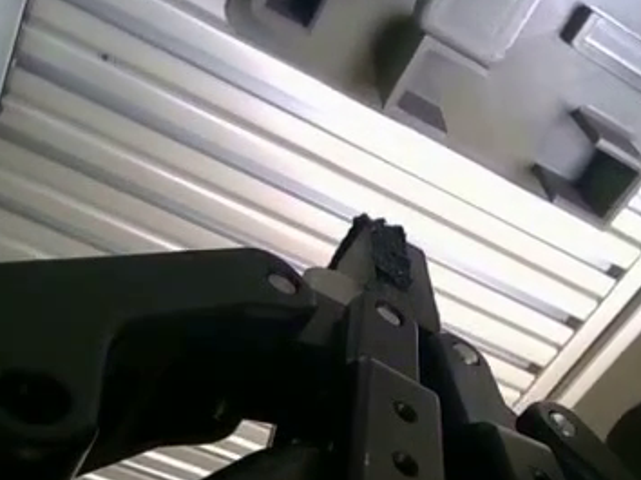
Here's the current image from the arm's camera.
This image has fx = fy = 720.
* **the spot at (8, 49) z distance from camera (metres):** 0.345
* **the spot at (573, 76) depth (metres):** 0.343
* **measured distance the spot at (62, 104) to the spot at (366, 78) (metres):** 0.151
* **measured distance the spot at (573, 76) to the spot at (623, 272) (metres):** 0.128
